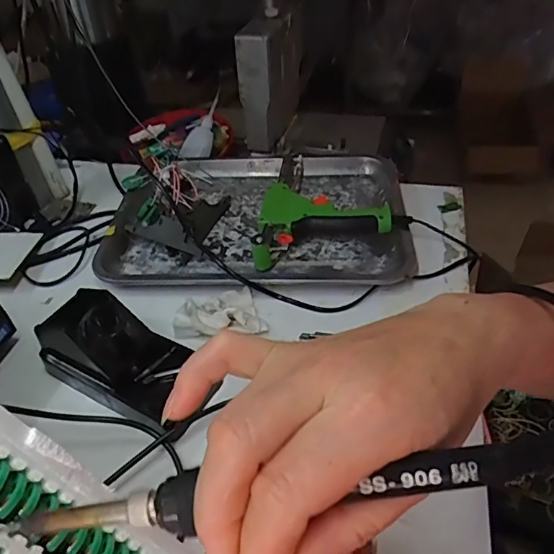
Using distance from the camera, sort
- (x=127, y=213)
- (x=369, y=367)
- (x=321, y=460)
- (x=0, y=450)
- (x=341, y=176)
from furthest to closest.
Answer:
1. (x=341, y=176)
2. (x=127, y=213)
3. (x=0, y=450)
4. (x=369, y=367)
5. (x=321, y=460)

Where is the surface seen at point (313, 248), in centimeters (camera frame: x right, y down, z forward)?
(4.1, -3.3, 57.5)

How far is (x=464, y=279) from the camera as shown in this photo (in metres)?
0.516

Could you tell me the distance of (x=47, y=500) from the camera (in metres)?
0.246

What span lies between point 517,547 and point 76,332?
0.503 meters

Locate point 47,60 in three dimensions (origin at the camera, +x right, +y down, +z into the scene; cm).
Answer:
(-35.6, -33.5, 77.6)

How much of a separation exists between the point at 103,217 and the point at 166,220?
11.1 cm

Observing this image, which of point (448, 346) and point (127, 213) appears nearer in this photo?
point (448, 346)

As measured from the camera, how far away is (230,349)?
205 millimetres

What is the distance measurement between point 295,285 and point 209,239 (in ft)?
0.470

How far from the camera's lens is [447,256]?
0.554 meters

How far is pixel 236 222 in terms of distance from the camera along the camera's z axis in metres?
0.620

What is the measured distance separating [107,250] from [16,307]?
0.112m

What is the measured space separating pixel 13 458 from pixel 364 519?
167 mm

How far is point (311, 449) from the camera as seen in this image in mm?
157

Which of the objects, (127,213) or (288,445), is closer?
(288,445)

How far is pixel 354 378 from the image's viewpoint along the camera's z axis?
0.172m

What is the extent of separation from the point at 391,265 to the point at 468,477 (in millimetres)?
388

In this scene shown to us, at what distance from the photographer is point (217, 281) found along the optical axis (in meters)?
0.518

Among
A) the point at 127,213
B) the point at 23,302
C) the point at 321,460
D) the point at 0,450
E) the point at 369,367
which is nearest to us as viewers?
the point at 321,460

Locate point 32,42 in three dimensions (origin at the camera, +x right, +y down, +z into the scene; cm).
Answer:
(-37.3, -35.7, 76.3)

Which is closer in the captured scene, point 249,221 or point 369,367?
point 369,367

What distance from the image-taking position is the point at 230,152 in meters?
0.806
